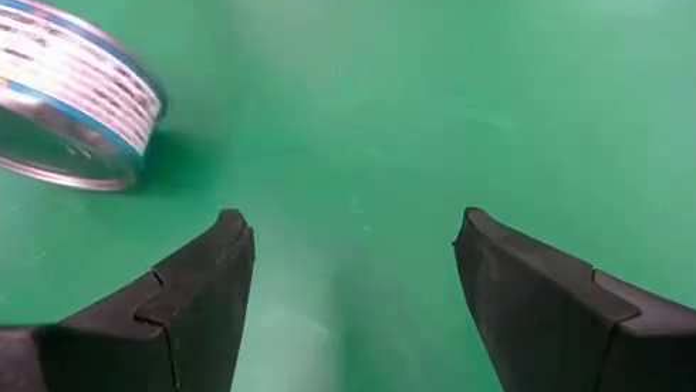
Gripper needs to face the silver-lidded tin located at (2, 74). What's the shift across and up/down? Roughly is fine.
Left 102 mm, then up 32 mm.

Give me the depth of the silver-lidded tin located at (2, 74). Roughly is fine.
135 mm.

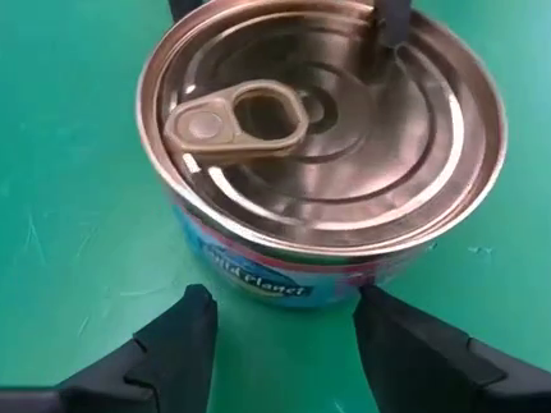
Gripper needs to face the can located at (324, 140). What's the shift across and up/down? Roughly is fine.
Right 10 mm, then up 42 mm.

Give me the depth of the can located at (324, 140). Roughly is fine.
106 mm.

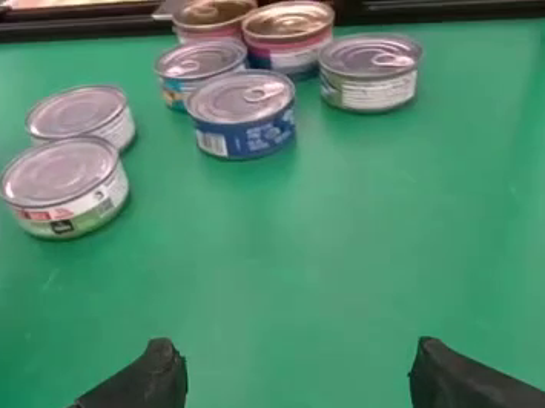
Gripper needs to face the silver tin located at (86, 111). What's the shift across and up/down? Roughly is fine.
Left 146 mm, then up 47 mm.

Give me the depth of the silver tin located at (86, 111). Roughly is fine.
406 mm.

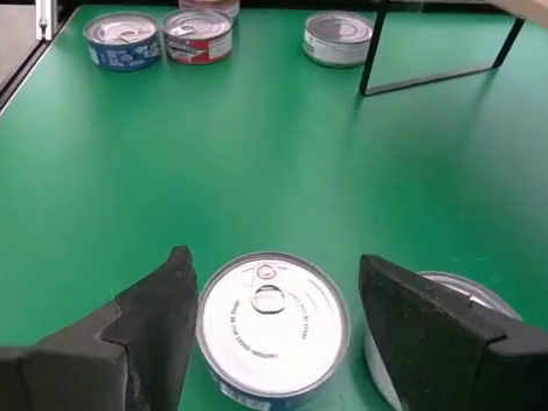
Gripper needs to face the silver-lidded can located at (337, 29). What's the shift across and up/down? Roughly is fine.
Right 101 mm, then up 93 mm.

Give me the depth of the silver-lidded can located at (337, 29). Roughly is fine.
467 mm.

